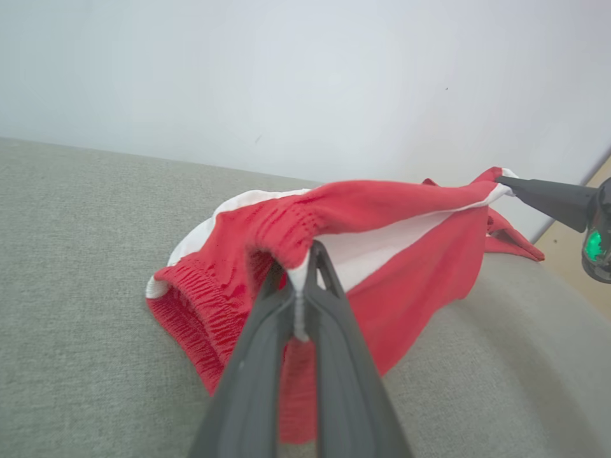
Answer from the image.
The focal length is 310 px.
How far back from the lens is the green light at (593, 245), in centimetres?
I'd estimate 24.1 cm.

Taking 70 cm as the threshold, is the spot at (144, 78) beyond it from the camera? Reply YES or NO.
NO

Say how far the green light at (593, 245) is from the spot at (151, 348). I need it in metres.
0.331 m or so.

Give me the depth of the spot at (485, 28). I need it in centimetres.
64.6 cm, roughly.

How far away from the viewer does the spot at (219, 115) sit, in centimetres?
About 54.1 cm.

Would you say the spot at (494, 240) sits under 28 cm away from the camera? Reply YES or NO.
NO

